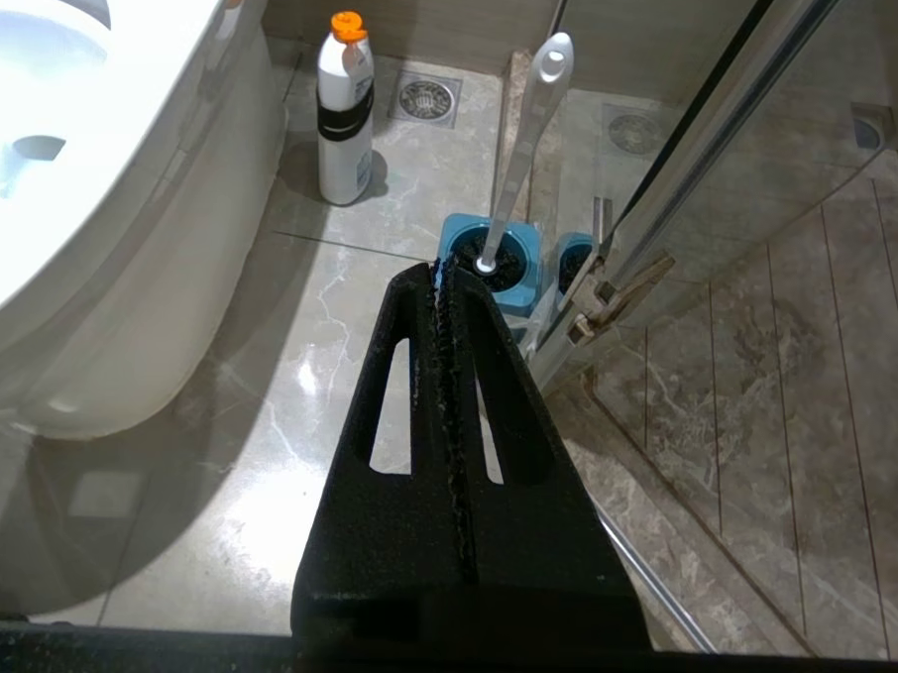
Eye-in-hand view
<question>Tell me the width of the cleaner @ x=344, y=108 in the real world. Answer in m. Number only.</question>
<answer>0.062</answer>
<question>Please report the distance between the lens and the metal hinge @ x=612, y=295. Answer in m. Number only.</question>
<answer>0.444</answer>
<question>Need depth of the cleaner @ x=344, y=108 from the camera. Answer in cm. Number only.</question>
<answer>69.9</answer>
